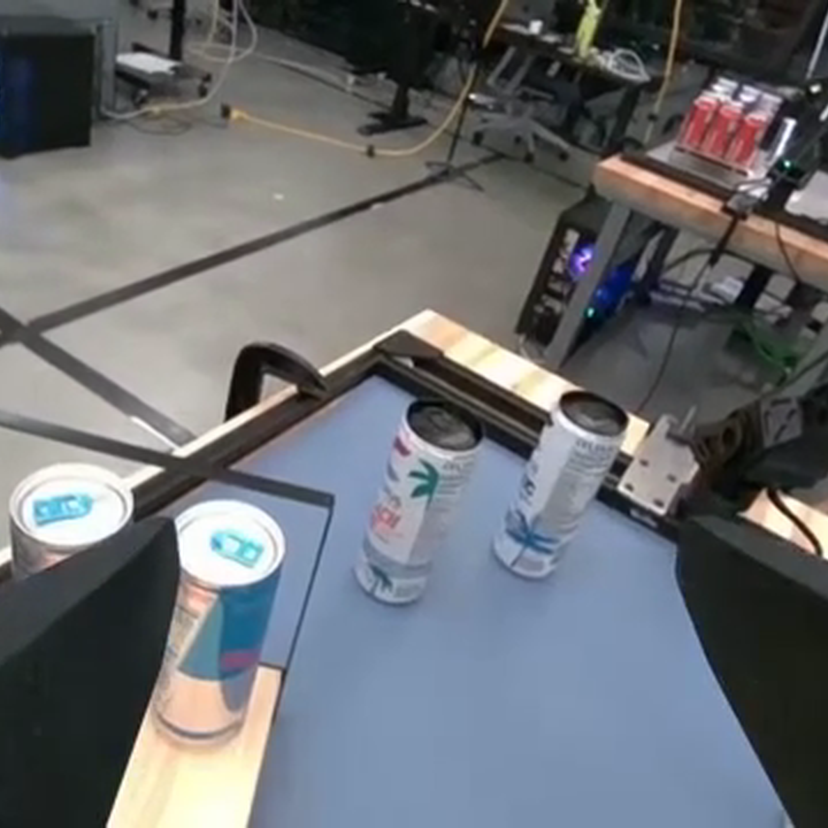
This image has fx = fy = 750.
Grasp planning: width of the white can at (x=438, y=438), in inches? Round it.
2 inches
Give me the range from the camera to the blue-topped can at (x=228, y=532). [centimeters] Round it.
35 centimeters
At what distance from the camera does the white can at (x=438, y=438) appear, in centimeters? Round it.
48 centimeters
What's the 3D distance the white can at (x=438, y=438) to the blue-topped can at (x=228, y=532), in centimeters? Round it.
18 centimeters
